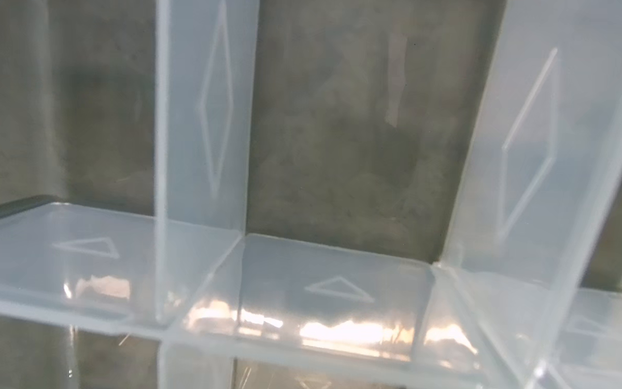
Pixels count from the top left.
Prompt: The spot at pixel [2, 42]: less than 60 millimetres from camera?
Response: No.

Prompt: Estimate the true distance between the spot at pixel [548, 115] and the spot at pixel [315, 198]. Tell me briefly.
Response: My estimate is 63 millimetres.

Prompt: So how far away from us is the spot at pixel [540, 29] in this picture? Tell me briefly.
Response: Looks like 74 millimetres.

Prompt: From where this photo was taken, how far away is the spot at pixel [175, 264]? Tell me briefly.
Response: That's 60 millimetres.

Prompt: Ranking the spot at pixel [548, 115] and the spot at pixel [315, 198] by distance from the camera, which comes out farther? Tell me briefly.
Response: Looks like the spot at pixel [315, 198].

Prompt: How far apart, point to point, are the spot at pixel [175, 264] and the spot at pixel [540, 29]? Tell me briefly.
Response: It's about 84 millimetres.

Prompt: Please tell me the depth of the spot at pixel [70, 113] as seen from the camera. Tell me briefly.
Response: It's about 111 millimetres away.

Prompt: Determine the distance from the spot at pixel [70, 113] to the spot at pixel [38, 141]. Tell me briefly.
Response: Somewhere around 13 millimetres.

